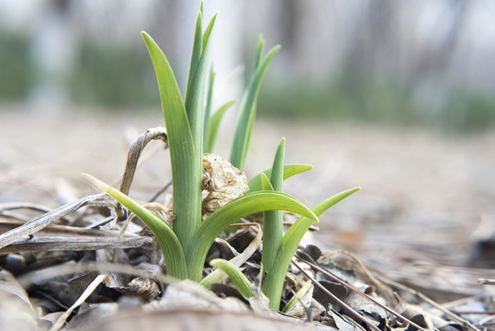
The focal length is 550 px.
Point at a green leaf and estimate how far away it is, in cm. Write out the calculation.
Position in the image: (179, 150)
Edge pixels: (144, 32), (188, 244)
Apparent size = sqrt((188 - 144)**2 + (244 - 32)**2) = 217 px
True size ~ 9.4 cm
Depth = focal length * true size / apparent size = 550 * 9.4 / 217 = 23.8 cm
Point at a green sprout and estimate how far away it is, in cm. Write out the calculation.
Position in the image: (189, 176)
Edge pixels: (200, 10), (275, 308)
Apparent size = sqrt((275 - 200)**2 + (308 - 10)**2) = 307 px
True size ~ 13.7 cm
Depth = focal length * true size / apparent size = 550 * 13.7 / 307 = 24.5 cm
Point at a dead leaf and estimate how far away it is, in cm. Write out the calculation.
Position in the image: (220, 183)
Edge pixels: (216, 210), (223, 158)
Apparent size = sqrt((223 - 216)**2 + (210 - 158)**2) = 52 px
True size ~ 2.4 cm
Depth = focal length * true size / apparent size = 550 * 2.4 / 52 = 25.4 cm
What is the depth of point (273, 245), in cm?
25.1
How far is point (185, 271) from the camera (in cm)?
24.7
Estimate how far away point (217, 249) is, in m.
0.29
